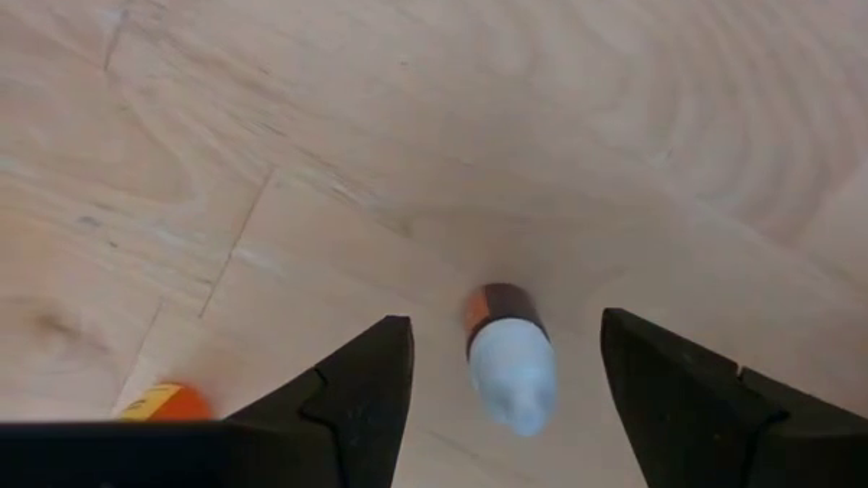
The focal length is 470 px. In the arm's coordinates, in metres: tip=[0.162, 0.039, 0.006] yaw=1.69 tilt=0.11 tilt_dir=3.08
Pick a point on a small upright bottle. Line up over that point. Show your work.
Small upright bottle: at (509, 363)
Going straight down, the gripper lands at: (510, 325)
Gap right in the image ≈ 0.000 m
Gap up in the image ≈ -0.004 m
Image right, in the arm's axes = (cos(yaw), sin(yaw)) = (cos(1.69), sin(1.69)) = (-0.119, 0.993)
Image up, in the arm's axes = (-sin(yaw), cos(yaw)) = (-0.993, -0.119)
Move = gap right * image right + gap up * image up = 0.000 * (-0.119, 0.993) + (-0.004) * (-0.993, -0.119) = (0.004, 0.000) m
Target = tip + move = (0.162, 0.039) + (0.004, 0.000) = (0.166, 0.039) m
Distance to move = sqrt(0.004^2 + 0.000^2) = 0.004 m
Lined up before moving (within 0.02 m)? 0.004 < 0.02, so yes
